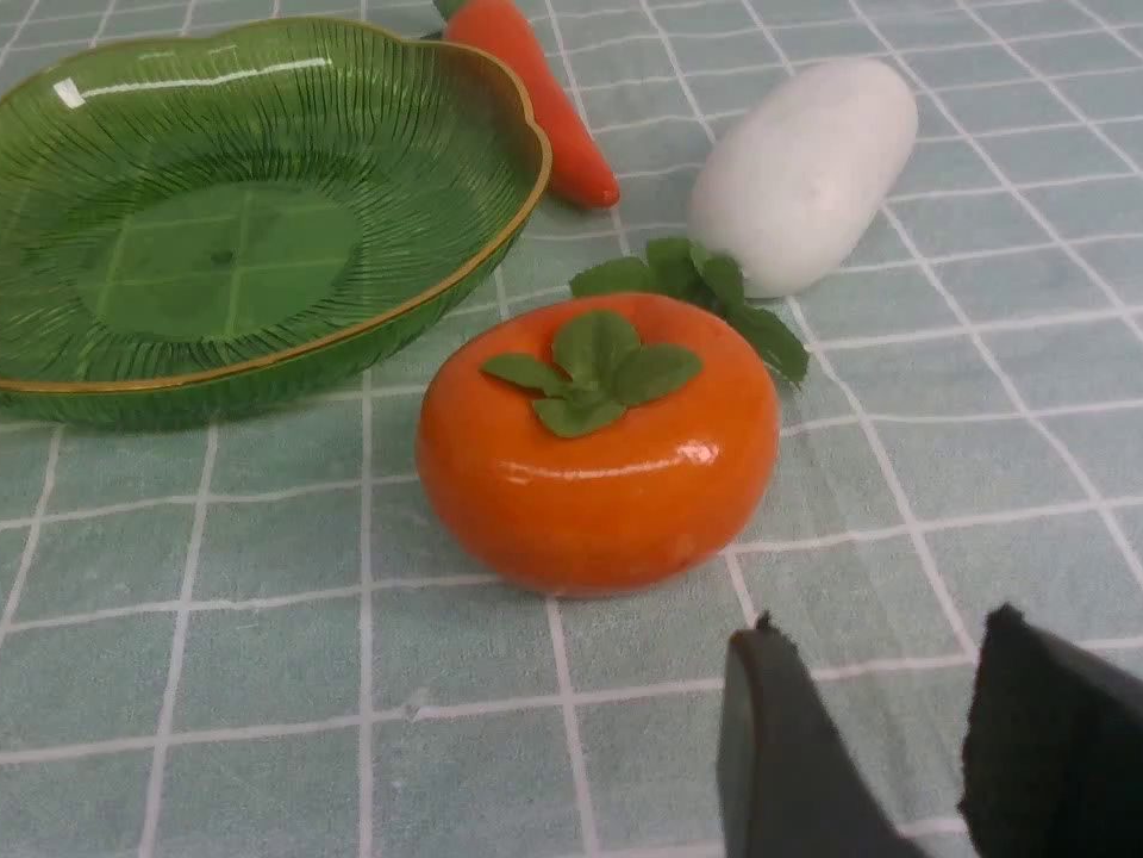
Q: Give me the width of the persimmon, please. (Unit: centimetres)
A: 8.5 cm
